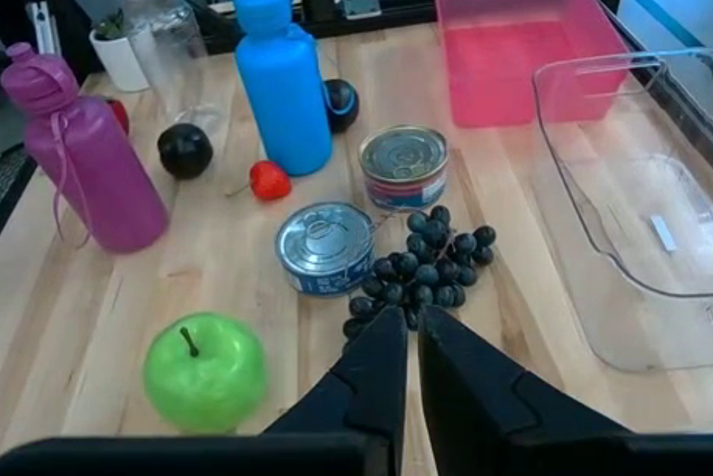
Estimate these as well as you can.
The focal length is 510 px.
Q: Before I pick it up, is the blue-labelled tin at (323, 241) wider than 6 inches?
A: No
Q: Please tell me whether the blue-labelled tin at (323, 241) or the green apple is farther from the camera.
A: The blue-labelled tin
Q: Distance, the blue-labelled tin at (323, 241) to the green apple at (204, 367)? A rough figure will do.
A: 6 inches
